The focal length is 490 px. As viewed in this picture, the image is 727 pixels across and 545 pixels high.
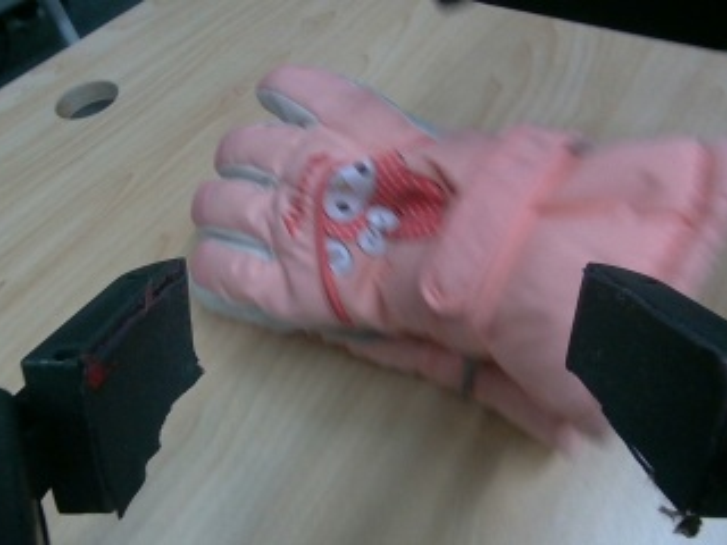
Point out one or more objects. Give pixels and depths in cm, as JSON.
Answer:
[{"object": "glove", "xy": [400, 228], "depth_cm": 18.1}]

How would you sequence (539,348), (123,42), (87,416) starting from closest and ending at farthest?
1. (87,416)
2. (539,348)
3. (123,42)

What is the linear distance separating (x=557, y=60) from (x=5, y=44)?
6.617 ft

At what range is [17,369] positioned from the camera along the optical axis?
0.768 feet

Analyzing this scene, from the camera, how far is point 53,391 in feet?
0.20

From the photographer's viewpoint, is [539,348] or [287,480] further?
[287,480]

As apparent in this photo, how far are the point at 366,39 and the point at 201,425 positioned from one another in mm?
318

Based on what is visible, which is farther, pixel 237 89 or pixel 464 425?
pixel 237 89

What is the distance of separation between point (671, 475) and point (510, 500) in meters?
0.13

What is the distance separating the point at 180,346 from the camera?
91 mm

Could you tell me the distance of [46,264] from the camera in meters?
0.27

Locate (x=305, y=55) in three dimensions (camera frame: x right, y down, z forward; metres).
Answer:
(-0.046, -0.170, 0.385)

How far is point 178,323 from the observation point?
3.56 inches

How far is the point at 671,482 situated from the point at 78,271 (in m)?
0.28

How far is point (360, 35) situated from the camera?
1.304 feet

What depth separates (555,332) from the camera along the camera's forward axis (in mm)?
150

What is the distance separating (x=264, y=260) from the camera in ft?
0.64

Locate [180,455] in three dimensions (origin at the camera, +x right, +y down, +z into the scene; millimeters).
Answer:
(-78, 78, 205)
